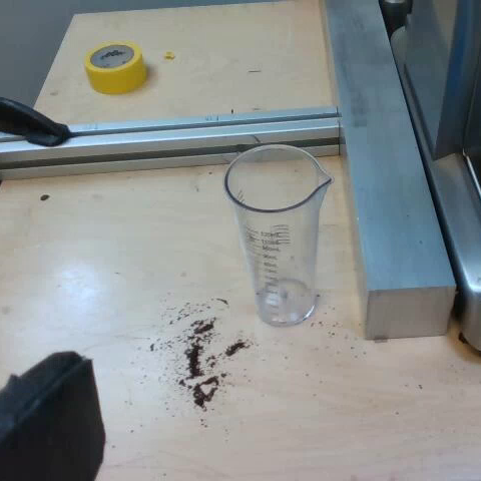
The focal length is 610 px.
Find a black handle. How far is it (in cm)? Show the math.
Position in the image: (16, 121)
Endpoints: (17, 136), (23, 104)
Size in pixels = √((23 - 17)² + (136 - 104)²) = 33 px
True size ≈ 2.7 cm
Depth = focal length · true size / size in pixels = 610 · 2.7 / 33 = 49.9 cm
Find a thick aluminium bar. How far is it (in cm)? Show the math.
Position in the image: (392, 199)
Endpoints: (345, 172), (422, 162)
Size in pixels = √((422 - 345)² + (172 - 162)²) = 78 px
True size ≈ 5.3 cm
Depth = focal length · true size / size in pixels = 610 · 5.3 / 78 = 41.4 cm
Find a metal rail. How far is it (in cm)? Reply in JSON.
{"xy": [165, 134], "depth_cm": 48.5}
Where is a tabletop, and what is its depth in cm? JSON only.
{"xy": [87, 271], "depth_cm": 43.5}
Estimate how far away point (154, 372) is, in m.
0.377
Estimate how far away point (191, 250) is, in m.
0.443
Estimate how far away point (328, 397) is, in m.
0.360
